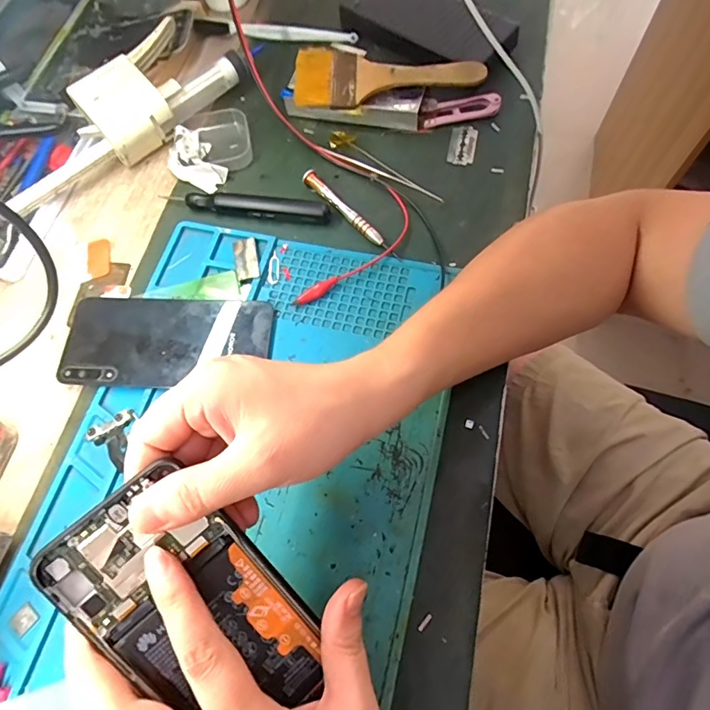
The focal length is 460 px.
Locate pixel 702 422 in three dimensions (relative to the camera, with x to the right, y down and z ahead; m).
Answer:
(0.490, 0.095, 0.654)

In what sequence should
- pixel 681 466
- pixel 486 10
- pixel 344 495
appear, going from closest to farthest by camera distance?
pixel 344 495 < pixel 486 10 < pixel 681 466

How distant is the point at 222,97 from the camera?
0.45m

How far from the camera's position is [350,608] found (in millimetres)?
217

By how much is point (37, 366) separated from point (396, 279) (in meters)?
0.29

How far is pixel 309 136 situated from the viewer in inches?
17.04

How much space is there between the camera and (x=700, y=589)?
326mm

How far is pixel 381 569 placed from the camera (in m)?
0.28

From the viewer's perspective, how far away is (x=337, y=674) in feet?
0.71

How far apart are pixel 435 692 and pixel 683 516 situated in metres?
0.34

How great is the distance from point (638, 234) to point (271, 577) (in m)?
0.30

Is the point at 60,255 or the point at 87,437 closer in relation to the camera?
the point at 87,437

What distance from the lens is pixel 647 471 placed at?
50.1 cm

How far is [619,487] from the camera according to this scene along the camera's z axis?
510 millimetres

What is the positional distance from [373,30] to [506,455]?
1.642 ft

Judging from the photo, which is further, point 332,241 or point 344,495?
point 332,241

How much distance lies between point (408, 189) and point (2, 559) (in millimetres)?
395

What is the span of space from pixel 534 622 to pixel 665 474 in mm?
209

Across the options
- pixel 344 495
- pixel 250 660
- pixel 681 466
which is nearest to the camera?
pixel 250 660

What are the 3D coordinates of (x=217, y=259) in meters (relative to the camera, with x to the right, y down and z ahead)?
(-0.112, -0.077, 0.378)

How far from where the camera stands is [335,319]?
35.2 centimetres

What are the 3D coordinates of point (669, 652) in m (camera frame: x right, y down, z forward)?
(0.222, 0.210, 0.327)

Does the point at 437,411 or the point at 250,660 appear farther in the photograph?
the point at 437,411
